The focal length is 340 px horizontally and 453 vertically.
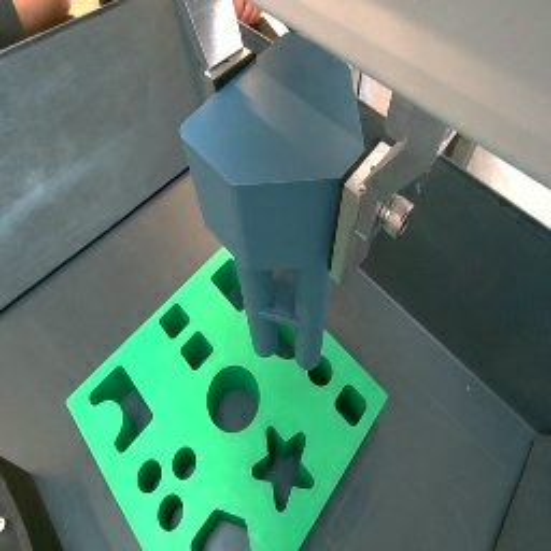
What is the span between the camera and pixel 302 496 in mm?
294

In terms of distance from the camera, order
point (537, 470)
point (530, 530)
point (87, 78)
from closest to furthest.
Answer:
1. point (530, 530)
2. point (537, 470)
3. point (87, 78)

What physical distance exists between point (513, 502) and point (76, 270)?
55.4 cm

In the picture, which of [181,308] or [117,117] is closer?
[181,308]

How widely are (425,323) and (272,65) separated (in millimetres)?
360

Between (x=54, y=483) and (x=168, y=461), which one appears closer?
(x=168, y=461)

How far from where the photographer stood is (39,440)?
0.36m

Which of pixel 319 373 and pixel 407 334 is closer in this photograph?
pixel 319 373

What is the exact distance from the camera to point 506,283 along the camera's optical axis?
1.078ft

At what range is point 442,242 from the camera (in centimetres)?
36.2

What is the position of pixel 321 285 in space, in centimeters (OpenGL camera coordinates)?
(2.6, -0.4, -16.6)

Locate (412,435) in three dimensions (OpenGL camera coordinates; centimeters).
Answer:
(15.7, -13.3, -36.8)

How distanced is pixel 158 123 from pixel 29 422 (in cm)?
35.1

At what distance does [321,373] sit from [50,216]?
391 mm

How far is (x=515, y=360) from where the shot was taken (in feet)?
1.17

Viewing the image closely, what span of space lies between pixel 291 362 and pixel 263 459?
0.08 meters

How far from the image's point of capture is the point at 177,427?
320mm

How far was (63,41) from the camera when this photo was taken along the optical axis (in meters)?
0.43

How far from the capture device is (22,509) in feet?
0.95

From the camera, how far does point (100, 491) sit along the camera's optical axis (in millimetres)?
338

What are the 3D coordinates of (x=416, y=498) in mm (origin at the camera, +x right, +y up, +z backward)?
(150, -171, -340)

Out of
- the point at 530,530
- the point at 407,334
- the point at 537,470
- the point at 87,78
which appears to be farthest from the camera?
the point at 87,78

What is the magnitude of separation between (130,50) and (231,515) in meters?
0.48
